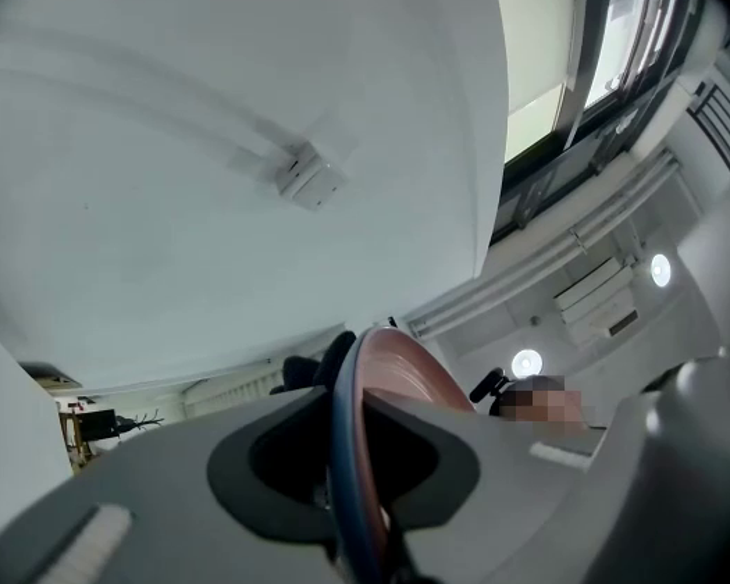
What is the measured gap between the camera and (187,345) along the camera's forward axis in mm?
741

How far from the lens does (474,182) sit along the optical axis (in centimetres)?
55.3

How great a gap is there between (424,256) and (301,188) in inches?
32.89

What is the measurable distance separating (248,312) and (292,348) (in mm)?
1347

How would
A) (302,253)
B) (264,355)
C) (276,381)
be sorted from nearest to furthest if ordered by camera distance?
1. (302,253)
2. (264,355)
3. (276,381)

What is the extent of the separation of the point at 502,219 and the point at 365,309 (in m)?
2.732

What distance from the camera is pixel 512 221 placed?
2.932m

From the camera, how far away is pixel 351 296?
1.129 meters

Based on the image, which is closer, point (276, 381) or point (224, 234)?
point (224, 234)

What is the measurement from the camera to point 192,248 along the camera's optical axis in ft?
1.027

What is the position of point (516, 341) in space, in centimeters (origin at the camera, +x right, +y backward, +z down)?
(286.5, -352.5, 92.4)

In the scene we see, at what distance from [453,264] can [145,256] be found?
1673 mm

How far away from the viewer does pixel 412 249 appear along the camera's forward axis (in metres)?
0.871

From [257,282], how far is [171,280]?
237mm

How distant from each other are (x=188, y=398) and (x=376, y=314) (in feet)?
15.855

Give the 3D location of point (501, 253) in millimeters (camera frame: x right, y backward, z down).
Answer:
(2194, -3084, -598)

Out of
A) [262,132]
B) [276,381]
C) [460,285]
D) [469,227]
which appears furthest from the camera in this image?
[460,285]

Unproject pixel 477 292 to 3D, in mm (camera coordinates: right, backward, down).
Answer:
(1864, -3306, 16)

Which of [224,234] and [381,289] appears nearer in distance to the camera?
[224,234]

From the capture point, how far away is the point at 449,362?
12.242 ft

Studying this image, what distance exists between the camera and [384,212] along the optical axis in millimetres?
520

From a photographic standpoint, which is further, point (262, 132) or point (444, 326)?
point (444, 326)

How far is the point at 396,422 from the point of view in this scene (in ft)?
0.246
